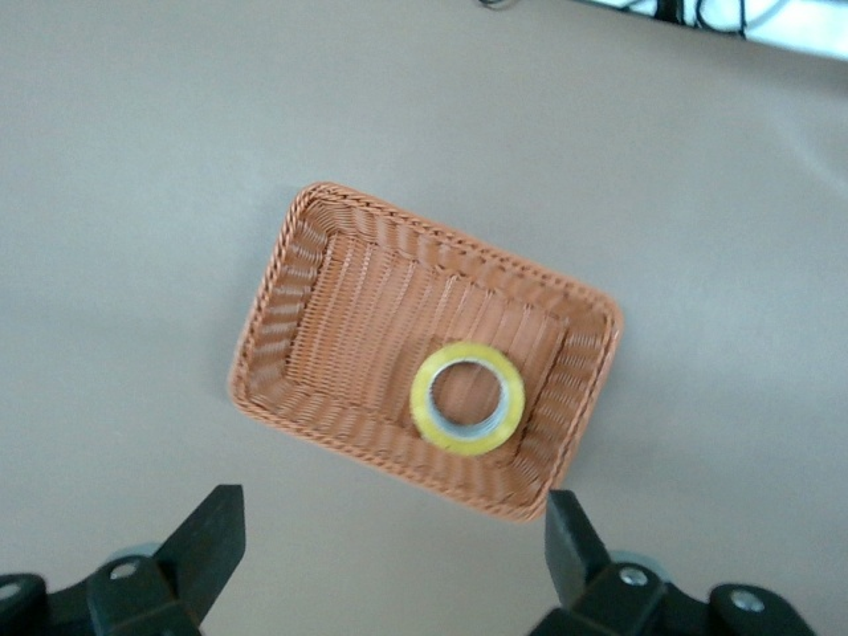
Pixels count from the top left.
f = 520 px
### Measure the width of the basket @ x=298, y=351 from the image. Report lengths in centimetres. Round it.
25 centimetres

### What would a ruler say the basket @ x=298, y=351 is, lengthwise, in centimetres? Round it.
35 centimetres

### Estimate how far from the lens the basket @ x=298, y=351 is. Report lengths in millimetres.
567 millimetres

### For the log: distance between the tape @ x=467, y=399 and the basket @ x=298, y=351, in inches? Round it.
8 inches

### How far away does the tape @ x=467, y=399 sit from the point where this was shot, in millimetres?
569 millimetres

